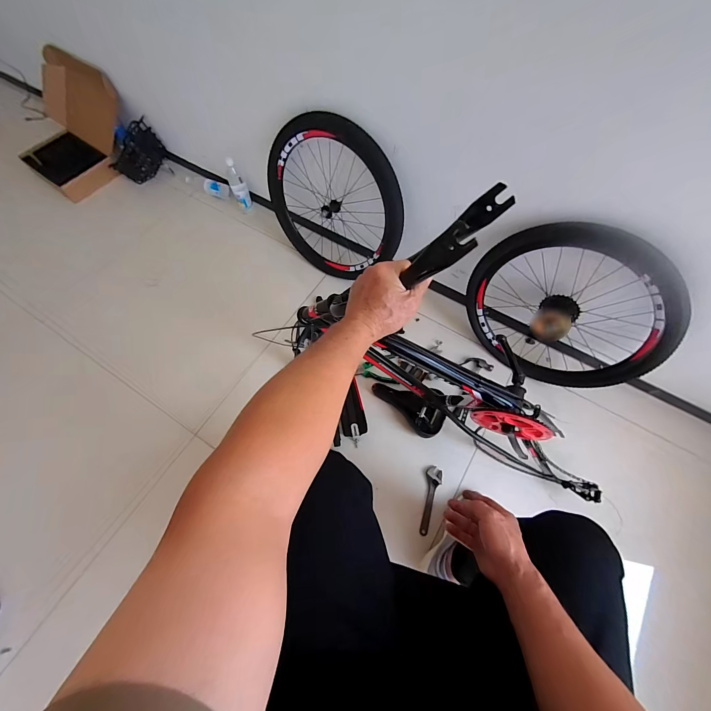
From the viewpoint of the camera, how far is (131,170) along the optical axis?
1471 mm

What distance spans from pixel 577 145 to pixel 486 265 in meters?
0.326

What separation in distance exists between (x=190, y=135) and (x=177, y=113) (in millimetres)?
86

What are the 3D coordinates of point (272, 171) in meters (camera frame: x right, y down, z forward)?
(-0.289, -0.638, 1.105)

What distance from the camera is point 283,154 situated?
1.033 metres

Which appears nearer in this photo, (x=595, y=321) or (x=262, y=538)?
(x=262, y=538)

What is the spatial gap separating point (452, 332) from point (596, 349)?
427 millimetres

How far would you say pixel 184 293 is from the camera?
1445mm

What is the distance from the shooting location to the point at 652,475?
4.112 feet

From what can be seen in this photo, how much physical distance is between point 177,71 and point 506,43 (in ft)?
4.103

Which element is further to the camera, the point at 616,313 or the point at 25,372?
the point at 25,372

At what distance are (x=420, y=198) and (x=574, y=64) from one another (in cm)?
46.0

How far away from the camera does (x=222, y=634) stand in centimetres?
16.8

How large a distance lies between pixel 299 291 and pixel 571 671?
1496mm

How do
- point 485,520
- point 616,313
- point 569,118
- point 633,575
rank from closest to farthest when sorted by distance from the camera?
1. point 485,520
2. point 569,118
3. point 616,313
4. point 633,575

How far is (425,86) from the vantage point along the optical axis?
850 millimetres

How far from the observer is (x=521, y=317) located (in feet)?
3.637

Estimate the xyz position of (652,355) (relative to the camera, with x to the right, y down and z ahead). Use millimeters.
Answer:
(761, 1, 817)

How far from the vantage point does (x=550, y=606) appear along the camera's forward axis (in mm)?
379

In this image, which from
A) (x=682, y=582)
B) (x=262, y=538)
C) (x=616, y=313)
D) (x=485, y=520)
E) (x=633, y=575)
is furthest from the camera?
(x=633, y=575)

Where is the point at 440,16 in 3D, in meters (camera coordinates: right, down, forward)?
(0.199, -0.792, 0.744)

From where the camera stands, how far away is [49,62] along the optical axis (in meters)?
1.376
